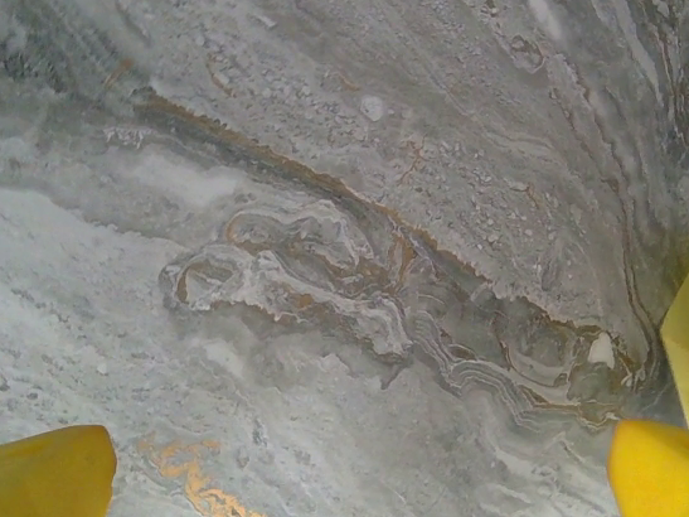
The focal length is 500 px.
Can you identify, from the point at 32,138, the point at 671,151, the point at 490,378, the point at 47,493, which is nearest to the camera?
the point at 47,493

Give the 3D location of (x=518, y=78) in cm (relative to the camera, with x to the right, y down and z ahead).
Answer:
(8.5, -8.7, 24.0)

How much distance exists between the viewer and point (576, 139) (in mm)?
256

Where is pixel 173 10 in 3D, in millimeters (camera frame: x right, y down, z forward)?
(-60, -87, 174)

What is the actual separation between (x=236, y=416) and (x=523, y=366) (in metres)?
0.14

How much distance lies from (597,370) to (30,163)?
0.27m

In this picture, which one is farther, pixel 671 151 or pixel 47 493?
pixel 671 151

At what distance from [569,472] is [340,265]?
170mm

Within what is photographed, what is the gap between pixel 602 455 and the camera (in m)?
0.26

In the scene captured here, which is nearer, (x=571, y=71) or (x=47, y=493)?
(x=47, y=493)

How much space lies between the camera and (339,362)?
19.9 centimetres

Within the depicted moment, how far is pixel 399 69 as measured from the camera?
0.21 meters

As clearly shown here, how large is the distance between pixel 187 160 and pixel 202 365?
0.238 feet

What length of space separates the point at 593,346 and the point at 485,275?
0.08 meters

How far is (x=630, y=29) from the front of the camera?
0.902 feet

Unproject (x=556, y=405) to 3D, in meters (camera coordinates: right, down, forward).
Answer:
(0.108, 0.075, 0.249)

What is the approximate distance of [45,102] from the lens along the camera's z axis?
0.16 m

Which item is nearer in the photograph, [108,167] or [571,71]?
[108,167]

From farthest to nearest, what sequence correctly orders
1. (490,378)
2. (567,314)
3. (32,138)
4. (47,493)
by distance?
(567,314)
(490,378)
(32,138)
(47,493)

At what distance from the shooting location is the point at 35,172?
156 millimetres

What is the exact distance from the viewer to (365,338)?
0.20 metres

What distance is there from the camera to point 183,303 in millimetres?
174

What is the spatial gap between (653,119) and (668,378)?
15.3 centimetres
